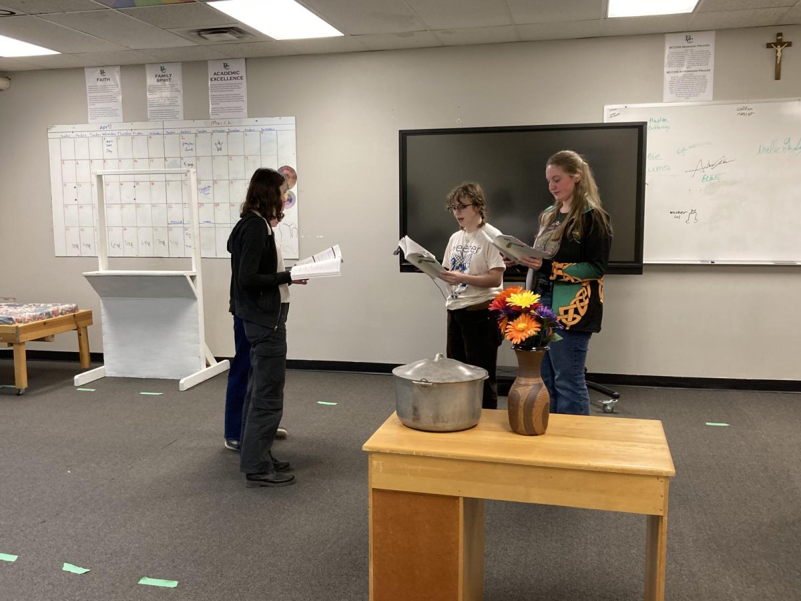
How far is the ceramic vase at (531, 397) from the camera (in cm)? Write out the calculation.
Edge pixels: (529, 349), (527, 435)
Real size ~ 22.4 cm
Size in the image = sqrt((529 - 527)**2 + (435 - 349)**2) = 86 px
Focal length ~ 640 px
Depth = focal length * real size / size in the image = 640 * 22.4 / 86 = 166.7 cm
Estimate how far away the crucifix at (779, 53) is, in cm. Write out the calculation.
Edge pixels: (788, 40), (774, 80)
Real size ~ 26.0 cm
Size in the image = sqrt((788 - 774)**2 + (80 - 40)**2) = 42 px
Depth = focal length * real size / size in the image = 640 * 26.0 / 42 = 396.2 cm
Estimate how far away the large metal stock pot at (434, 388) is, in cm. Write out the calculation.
Edge pixels: (393, 378), (487, 378)
Real size ~ 24.6 cm
Size in the image = 487 - 393 = 94 px
Depth = focal length * real size / size in the image = 640 * 24.6 / 94 = 167.5 cm
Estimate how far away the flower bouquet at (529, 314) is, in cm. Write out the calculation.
Edge pixels: (504, 289), (545, 348)
Real size ~ 19.1 cm
Size in the image = sqrt((545 - 504)**2 + (348 - 289)**2) = 72 px
Depth = focal length * real size / size in the image = 640 * 19.1 / 72 = 169.8 cm
